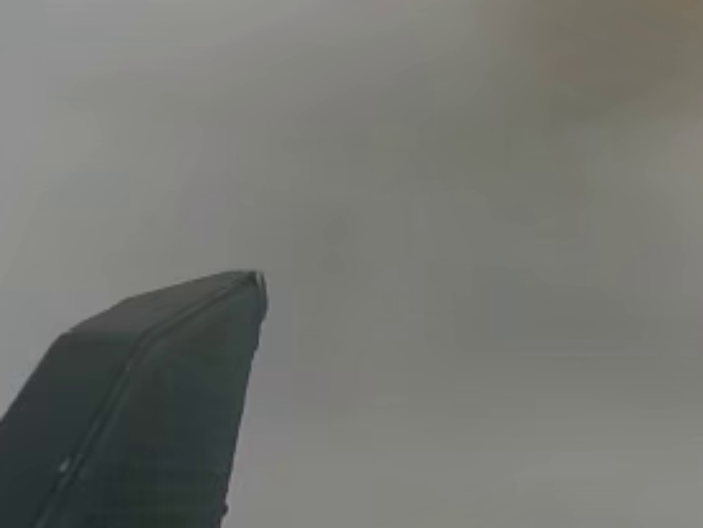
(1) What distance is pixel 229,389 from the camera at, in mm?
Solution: I'd estimate 94 mm.
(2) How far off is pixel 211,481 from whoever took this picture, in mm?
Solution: I'd estimate 87 mm.
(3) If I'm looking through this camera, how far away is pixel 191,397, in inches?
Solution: Depth: 3.3 in.
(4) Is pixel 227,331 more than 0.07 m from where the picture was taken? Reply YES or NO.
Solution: YES
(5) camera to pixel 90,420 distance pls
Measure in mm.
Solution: It's roughly 69 mm from the lens.
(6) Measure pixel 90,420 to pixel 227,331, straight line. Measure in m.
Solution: The distance is about 0.025 m.
